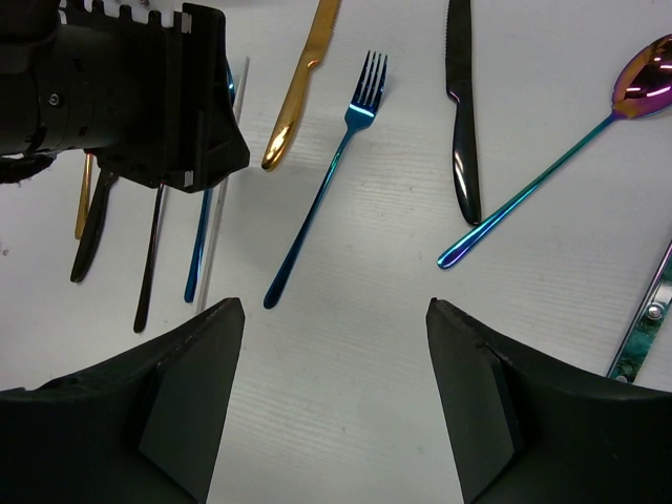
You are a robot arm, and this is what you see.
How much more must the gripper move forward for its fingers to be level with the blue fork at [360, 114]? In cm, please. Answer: about 21.1 centimeters
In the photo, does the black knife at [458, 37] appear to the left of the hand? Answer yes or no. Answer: no
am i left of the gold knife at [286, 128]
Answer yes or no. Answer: no
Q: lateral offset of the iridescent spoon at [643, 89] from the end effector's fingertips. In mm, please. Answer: right 193 millimeters
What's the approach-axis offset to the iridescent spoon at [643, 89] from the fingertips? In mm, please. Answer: about 162 millimeters
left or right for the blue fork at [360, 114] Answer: right
